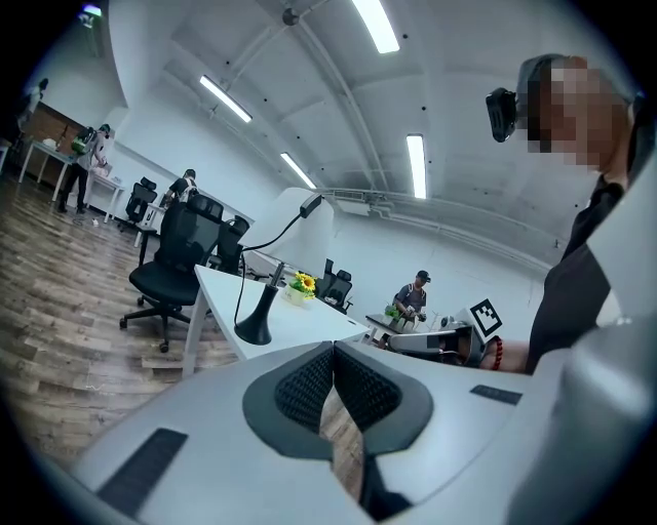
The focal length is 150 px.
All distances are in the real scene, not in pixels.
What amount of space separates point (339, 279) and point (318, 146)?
2888mm

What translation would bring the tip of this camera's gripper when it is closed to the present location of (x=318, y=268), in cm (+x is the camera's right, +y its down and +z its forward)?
(-3.4, -4.5, 22.0)

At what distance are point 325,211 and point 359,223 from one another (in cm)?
417.3

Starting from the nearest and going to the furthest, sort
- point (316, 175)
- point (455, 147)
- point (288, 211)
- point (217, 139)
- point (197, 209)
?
point (288, 211) < point (197, 209) < point (455, 147) < point (217, 139) < point (316, 175)

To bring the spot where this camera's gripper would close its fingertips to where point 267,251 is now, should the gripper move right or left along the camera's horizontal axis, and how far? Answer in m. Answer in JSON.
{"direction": "left", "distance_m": 0.127}

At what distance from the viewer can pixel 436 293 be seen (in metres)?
3.130

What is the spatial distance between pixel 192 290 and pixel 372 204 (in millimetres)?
3867

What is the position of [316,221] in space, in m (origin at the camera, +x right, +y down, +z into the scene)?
(-0.031, -0.093, 0.330)

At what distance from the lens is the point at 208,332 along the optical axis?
4.132ft

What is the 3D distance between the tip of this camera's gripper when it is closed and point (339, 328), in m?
0.706

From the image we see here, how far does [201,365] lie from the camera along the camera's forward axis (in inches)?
33.86

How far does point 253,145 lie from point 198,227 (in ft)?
10.530

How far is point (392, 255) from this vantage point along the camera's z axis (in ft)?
12.251

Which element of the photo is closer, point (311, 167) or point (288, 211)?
point (288, 211)

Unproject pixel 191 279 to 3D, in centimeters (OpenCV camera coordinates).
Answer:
(-119.5, 12.9, 106.4)

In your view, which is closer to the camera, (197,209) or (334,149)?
(197,209)

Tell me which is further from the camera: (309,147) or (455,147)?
(309,147)

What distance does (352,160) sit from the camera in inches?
116.54

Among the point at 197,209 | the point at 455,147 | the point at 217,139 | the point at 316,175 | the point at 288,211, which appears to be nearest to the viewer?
the point at 288,211

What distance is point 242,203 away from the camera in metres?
3.608

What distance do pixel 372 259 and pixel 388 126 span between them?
289.5cm

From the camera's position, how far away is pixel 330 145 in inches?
108.28

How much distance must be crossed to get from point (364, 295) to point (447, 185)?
3.057m

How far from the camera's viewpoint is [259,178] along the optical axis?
3687 millimetres

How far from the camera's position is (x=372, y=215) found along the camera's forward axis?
166.87 inches

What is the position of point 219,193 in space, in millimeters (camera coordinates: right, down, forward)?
(-2668, -1707, 3046)

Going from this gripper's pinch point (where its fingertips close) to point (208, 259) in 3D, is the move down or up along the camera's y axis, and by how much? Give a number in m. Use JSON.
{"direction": "up", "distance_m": 0.085}
